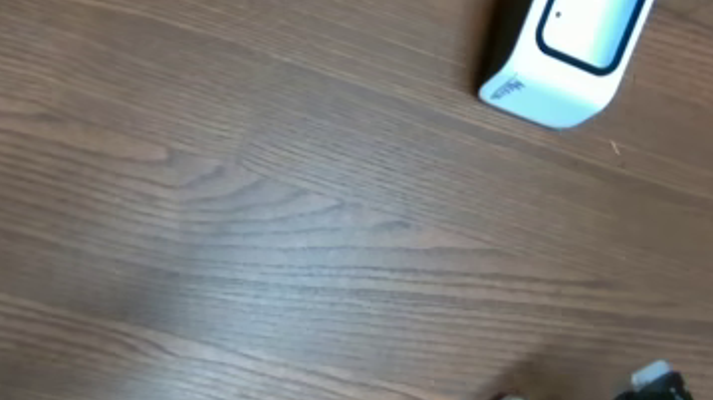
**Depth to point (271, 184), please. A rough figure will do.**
Depth: 464 mm.

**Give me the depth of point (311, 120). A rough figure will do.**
Somewhere near 480 mm.

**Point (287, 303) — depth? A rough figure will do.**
Around 456 mm.

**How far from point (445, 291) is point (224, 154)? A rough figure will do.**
They're about 195 mm apart.

